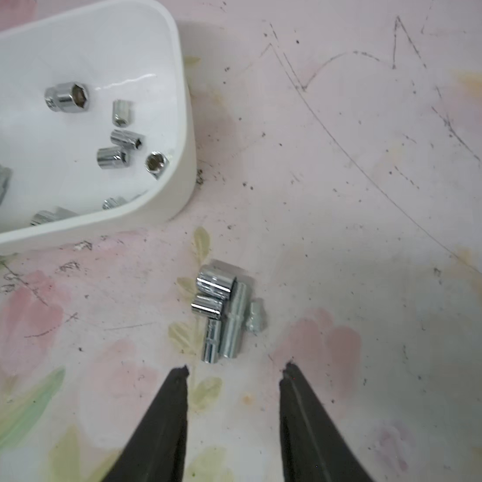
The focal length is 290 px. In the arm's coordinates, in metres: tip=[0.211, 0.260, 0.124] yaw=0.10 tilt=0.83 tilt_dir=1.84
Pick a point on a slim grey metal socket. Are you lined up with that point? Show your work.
Slim grey metal socket: at (229, 347)
Where the gripper would land if lowered straight down: (260, 355)
Gap right in the picture ≈ -0.021 m
Gap up in the picture ≈ 0.004 m
Picture right, in the arm's axes = (cos(yaw), sin(yaw)) = (cos(0.10), sin(0.10)) = (0.995, 0.100)
Picture up, in the arm's axes = (-sin(yaw), cos(yaw)) = (-0.100, 0.995)
Move = gap right × picture right + gap up × picture up = -0.021 × (0.995, 0.100) + 0.004 × (-0.100, 0.995) = (-0.021, 0.002) m
Target = tip + move = (0.211, 0.260) + (-0.021, 0.002) = (0.190, 0.262) m
Length of the move = √((-0.021)² + 0.002²) = 0.021 m
Lined up (within 0.02 m)? 0.021 ≥ 0.02, so no
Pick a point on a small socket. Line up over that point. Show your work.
Small socket: at (113, 158)
Where the gripper would land if lowered straight down: (260, 355)
Gap right in the picture ≈ -0.122 m
Gap up in the picture ≈ 0.143 m
Picture right, in the arm's axes = (cos(yaw), sin(yaw)) = (cos(0.10), sin(0.10)) = (0.995, 0.100)
Picture up, in the arm's axes = (-sin(yaw), cos(yaw)) = (-0.100, 0.995)
Move = gap right × picture right + gap up × picture up = -0.122 × (0.995, 0.100) + 0.143 × (-0.100, 0.995) = (-0.136, 0.130) m
Target = tip + move = (0.211, 0.260) + (-0.136, 0.130) = (0.075, 0.390) m
Length of the move = √((-0.136)² + 0.130²) = 0.188 m
Lined up already (within 0.02 m)? 0.188 ≥ 0.02, so no
